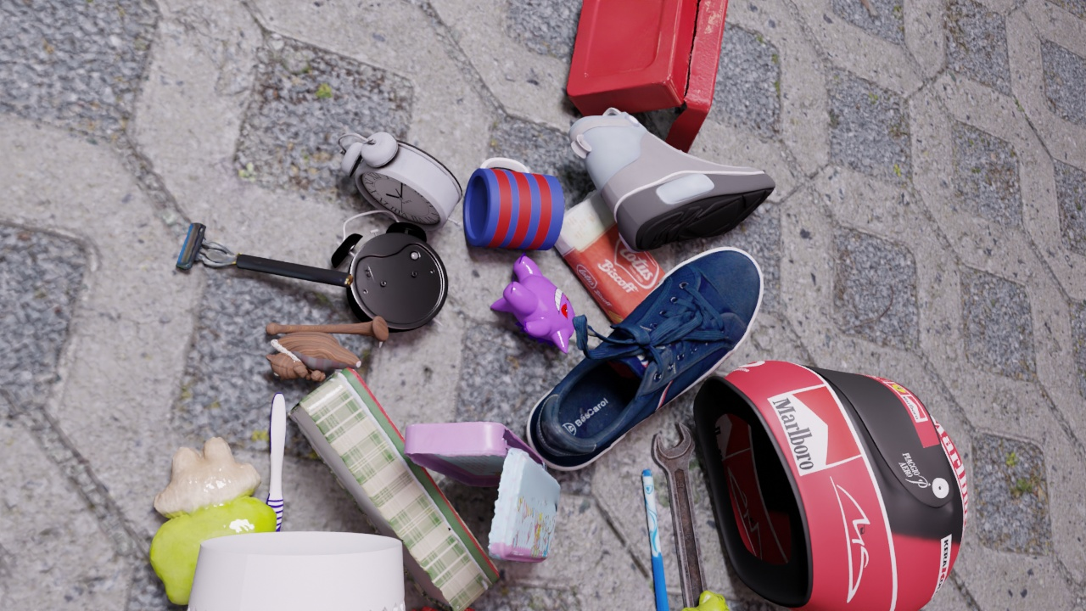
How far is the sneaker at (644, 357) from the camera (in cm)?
72.2
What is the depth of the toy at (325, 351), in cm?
65.0
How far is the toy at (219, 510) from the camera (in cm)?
59.9
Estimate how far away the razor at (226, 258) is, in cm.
65.9
